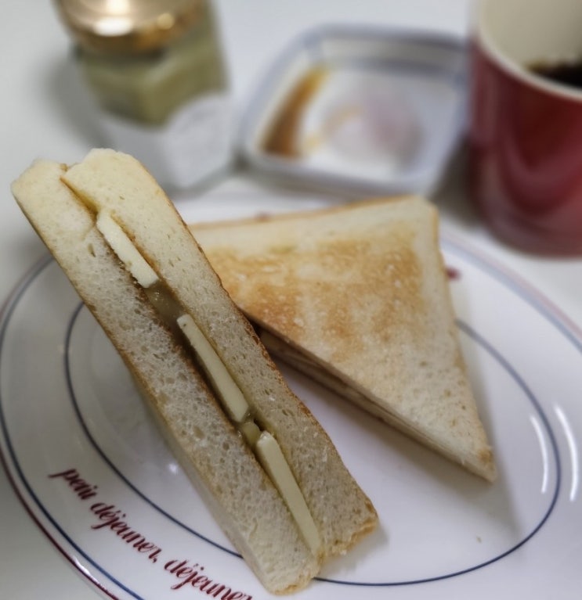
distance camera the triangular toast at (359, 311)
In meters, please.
0.31 m
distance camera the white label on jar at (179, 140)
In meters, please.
0.37 m
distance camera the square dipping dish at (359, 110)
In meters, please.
0.42 m
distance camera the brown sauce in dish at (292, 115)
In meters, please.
0.41 m
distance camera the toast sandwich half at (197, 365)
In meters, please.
0.28 m
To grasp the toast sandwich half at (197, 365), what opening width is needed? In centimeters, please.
4 cm
